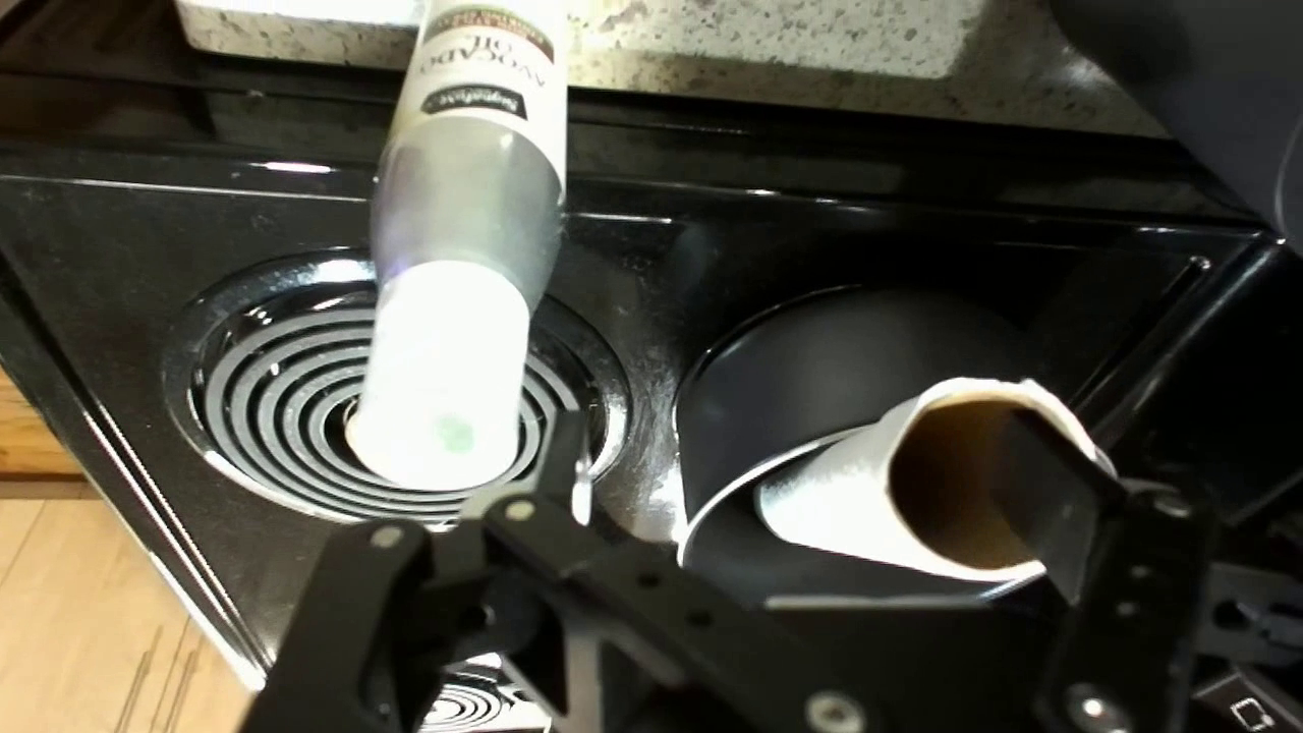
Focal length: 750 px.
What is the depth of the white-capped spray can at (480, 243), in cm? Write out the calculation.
Physical size ≈ 4.8 cm
Opposite edges: (370, 231), (557, 252)
Apparent size = sqrt((557 - 370)^2 + (252 - 231)^2) = 188 px
Depth = focal length * physical size / apparent size = 750 * 4.8 / 188 = 19.1 cm
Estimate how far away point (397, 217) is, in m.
0.188
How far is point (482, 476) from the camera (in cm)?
16.9
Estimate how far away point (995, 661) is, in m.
0.087
